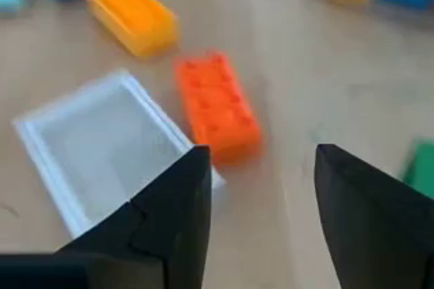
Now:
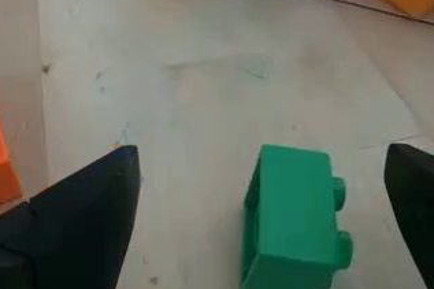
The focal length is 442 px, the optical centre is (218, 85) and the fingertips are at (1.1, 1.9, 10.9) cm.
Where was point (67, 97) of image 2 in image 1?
[279, 104]
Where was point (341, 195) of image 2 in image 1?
out of view
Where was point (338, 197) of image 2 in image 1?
out of view
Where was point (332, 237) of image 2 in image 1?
out of view
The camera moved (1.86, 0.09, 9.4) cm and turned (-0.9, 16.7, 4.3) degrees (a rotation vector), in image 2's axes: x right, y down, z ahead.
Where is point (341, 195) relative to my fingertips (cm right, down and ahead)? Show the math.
Match in image 1: out of view, so can't triangulate
Depth by eye ≈ 11.9 cm
Right of the camera = (x − centre x) × depth ÷ focal length = (341 − 218) × 11.9 ÷ 442 = 3.3 cm
Down from the camera = (y − centre y) × depth ÷ focal length = (195 − 85) × 11.9 ÷ 442 = 3.0 cm
From the fingertips = (right, down, depth) − fingertips = (3.3, 3.0, 11.9) − (1.1, 1.9, 10.9) = (2.2, 1.1, 1.0) cm
Between the fingers? maybe
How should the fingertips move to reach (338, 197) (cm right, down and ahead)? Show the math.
Match in image 1: out of view, so can't triangulate
Depth by eye ≈ 11.8 cm
Right of the camera = (x − centre x) × depth ÷ focal length = (338 − 218) × 11.8 ÷ 442 = 3.2 cm
Down from the camera = (y − centre y) × depth ÷ focal length = (197 − 85) × 11.8 ÷ 442 = 3.0 cm
From the fingertips = (right, down, depth) − fingertips = (3.2, 3.0, 11.8) − (1.1, 1.9, 10.9) = (2.1, 1.1, 0.9) cm
Between the fingers? maybe
